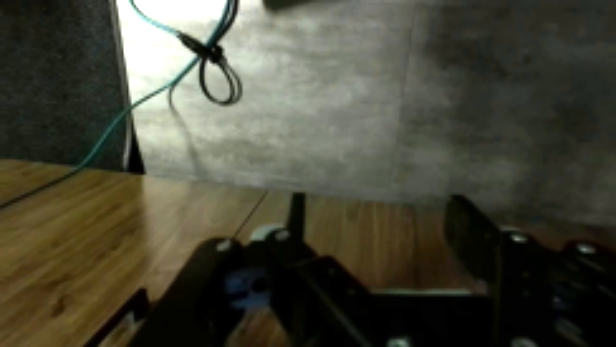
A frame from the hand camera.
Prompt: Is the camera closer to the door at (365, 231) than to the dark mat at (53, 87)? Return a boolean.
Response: true

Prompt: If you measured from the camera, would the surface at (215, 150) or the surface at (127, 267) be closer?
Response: surface at (127, 267)

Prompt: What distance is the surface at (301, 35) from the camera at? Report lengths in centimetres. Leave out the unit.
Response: 84.4

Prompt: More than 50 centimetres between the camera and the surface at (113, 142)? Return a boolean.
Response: true

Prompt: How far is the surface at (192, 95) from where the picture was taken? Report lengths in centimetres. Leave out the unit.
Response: 97.2

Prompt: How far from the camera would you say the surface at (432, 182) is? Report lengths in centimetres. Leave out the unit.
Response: 91.2

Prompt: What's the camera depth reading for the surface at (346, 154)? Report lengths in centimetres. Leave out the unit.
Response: 93.3

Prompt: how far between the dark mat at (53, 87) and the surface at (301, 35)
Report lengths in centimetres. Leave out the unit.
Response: 84.9

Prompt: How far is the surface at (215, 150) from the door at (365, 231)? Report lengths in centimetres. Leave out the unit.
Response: 51.6

